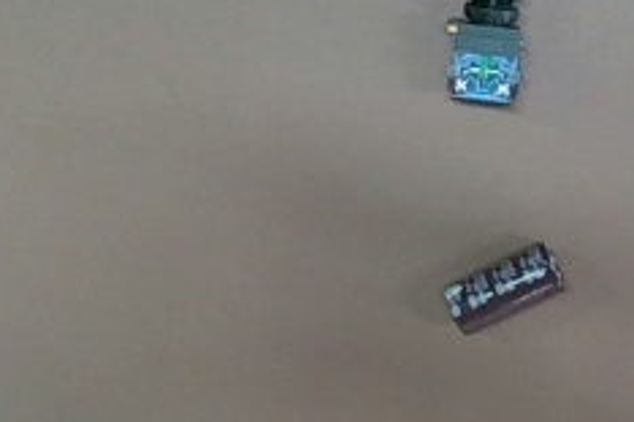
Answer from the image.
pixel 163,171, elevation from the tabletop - 0 mm
